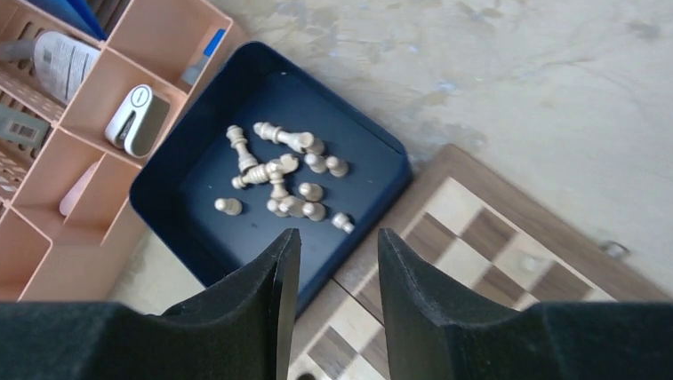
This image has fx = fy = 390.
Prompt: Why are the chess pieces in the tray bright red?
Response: They aren't red; the pieces in the tray are a pale cream colour.

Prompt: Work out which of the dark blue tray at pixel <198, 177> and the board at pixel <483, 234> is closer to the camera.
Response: the board

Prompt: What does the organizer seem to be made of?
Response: It seems to be made of plastic.

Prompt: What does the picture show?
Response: A dark gripper is above a dark blue tray of pale chess pieces, with a checkered board and a pink compartment organizer beside it.

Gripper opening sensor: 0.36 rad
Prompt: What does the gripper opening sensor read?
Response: 0.36 rad

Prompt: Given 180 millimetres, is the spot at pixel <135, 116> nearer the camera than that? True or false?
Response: false

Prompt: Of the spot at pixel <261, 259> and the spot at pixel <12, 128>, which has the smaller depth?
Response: the spot at pixel <261, 259>

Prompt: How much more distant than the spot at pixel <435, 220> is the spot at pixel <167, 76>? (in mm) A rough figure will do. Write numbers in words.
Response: one hundred five millimetres

